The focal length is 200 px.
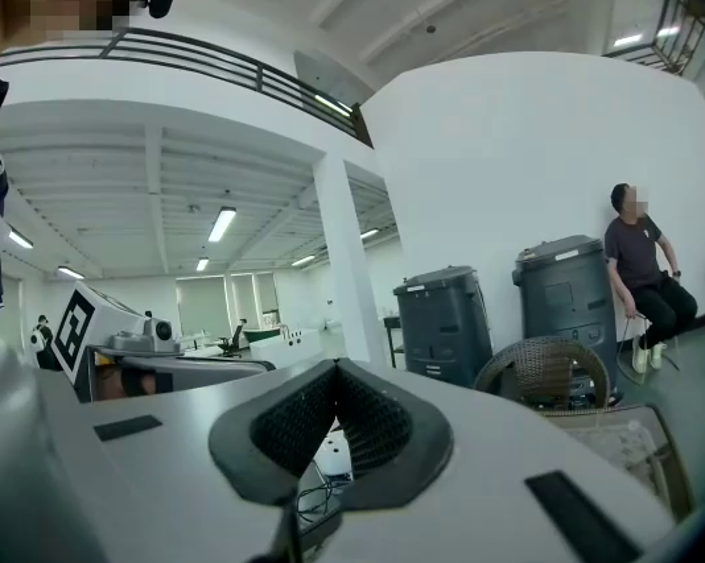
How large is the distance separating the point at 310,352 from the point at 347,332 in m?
3.148

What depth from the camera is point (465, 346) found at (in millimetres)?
1206

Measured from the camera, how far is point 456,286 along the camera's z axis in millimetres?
1233

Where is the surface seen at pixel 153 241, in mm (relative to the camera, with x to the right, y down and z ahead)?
(-3614, -650, 2601)

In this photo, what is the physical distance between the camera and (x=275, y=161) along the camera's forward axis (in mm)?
1913

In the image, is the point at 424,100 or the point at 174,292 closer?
the point at 424,100

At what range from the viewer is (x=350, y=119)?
2.564 m

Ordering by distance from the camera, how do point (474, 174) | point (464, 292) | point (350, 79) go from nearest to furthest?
point (464, 292) < point (474, 174) < point (350, 79)

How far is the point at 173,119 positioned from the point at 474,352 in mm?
2555

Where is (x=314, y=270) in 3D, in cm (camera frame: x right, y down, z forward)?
(-105.3, -29.0, 551.1)

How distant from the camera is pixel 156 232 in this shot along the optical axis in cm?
215.1

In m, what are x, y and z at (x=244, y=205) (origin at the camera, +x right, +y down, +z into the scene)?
(-1.603, -1.132, 2.591)

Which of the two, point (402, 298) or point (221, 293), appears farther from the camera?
point (221, 293)

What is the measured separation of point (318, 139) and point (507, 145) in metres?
1.831

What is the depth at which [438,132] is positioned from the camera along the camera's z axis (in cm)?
180.9

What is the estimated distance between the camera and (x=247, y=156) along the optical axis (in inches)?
66.44

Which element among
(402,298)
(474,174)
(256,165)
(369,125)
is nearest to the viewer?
(402,298)

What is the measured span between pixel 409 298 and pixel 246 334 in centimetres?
496.3

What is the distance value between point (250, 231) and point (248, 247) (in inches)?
26.39

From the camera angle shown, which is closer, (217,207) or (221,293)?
(217,207)

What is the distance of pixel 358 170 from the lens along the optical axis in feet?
6.818

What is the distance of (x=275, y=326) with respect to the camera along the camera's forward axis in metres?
5.032

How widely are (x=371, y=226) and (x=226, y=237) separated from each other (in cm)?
318.8
